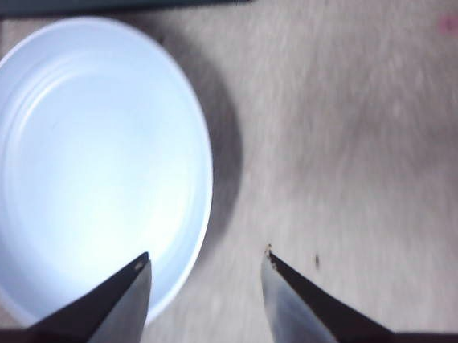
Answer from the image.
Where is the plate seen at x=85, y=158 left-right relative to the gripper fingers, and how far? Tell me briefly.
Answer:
Should be 8.8 centimetres left.
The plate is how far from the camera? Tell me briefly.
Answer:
Its depth is about 25.9 centimetres.
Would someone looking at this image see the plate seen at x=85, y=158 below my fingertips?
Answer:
No.
